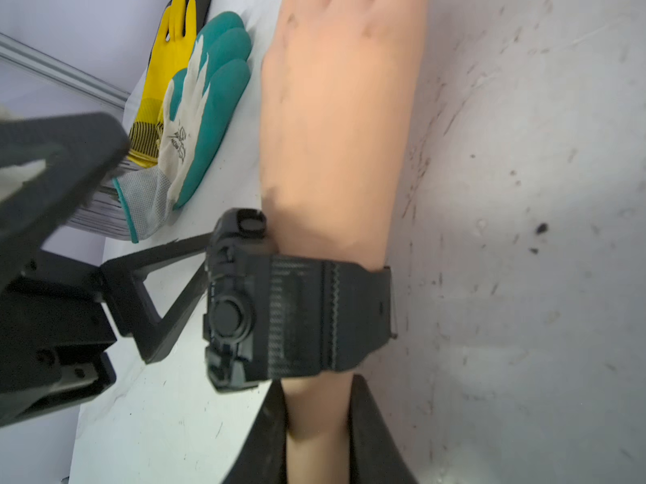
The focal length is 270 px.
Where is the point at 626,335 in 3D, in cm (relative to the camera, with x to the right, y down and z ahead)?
(7.9, 2.3, 7.4)

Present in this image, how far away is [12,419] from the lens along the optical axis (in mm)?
97

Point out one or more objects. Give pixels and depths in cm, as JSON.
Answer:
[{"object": "watch", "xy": [288, 309], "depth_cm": 6.6}]

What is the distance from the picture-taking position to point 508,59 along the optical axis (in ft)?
0.322

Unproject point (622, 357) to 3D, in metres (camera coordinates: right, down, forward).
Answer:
(0.078, 0.028, 0.074)

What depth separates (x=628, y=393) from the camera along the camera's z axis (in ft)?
0.238

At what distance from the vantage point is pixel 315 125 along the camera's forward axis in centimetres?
7.8

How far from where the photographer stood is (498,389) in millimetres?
90

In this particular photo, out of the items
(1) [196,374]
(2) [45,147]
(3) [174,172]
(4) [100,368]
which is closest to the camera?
(2) [45,147]

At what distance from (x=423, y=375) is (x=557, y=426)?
0.038 metres

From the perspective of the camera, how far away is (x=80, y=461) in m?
0.423

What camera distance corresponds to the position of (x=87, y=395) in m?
0.133

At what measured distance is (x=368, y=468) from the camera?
6.0 centimetres

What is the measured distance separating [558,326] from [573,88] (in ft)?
0.225

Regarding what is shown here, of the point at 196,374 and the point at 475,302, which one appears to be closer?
the point at 475,302

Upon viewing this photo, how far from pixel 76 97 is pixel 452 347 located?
791 mm

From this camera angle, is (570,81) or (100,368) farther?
(100,368)

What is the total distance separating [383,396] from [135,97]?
67.0 centimetres
